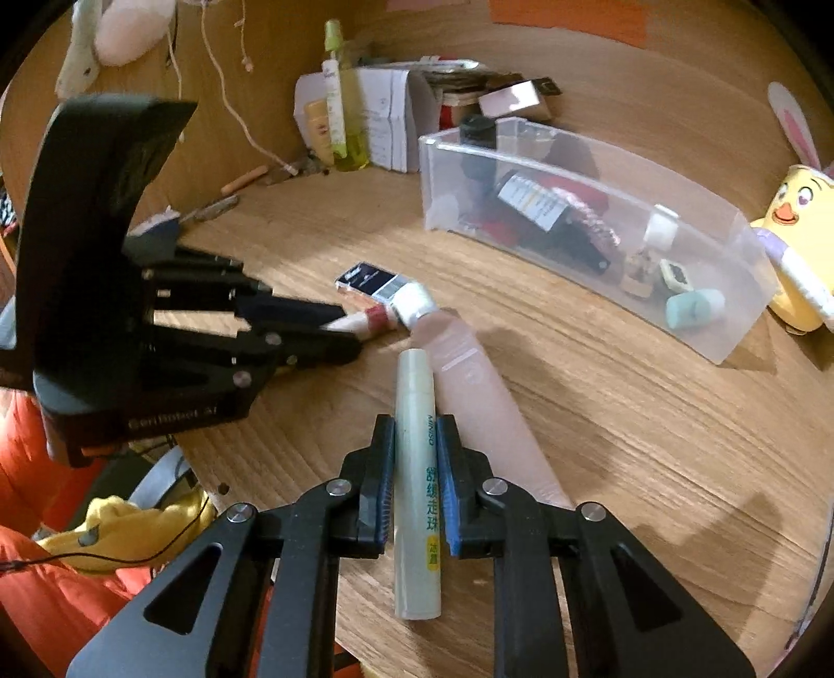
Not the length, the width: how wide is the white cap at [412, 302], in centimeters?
Best guess: 2.0 cm.
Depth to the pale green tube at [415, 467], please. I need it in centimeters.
Its depth is about 10.6 cm.
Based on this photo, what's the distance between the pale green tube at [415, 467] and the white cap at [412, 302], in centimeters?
roughly 8.9 cm
